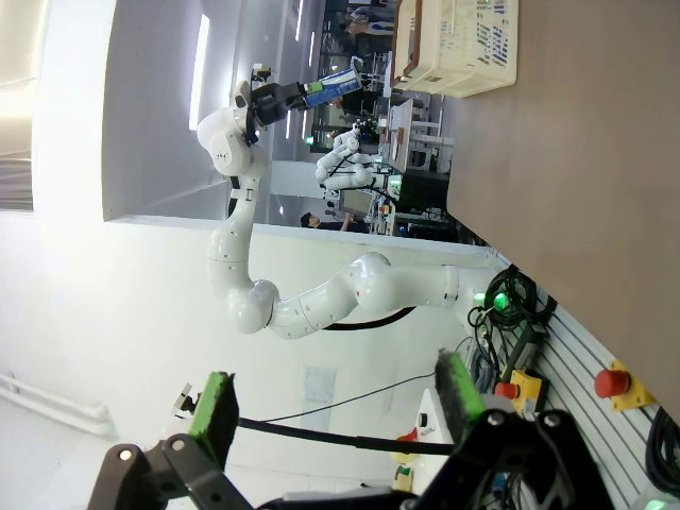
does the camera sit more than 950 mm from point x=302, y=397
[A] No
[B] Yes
[B] Yes

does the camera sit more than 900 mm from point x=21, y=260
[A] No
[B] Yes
[B] Yes

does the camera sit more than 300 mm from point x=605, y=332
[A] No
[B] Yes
[B] Yes

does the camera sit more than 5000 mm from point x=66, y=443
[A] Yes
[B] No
[B] No

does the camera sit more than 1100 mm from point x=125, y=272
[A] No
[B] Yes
[B] Yes

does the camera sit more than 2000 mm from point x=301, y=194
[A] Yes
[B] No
[A] Yes

